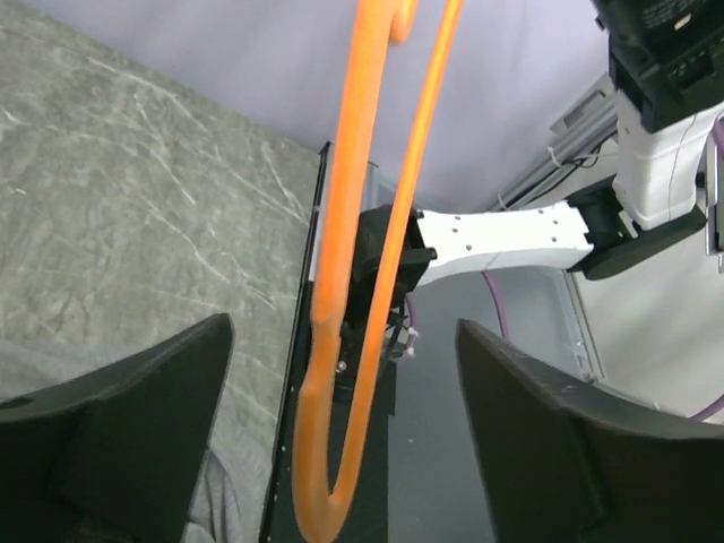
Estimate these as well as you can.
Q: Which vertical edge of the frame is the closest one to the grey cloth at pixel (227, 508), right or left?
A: Left
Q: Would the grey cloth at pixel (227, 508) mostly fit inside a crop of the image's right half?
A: No
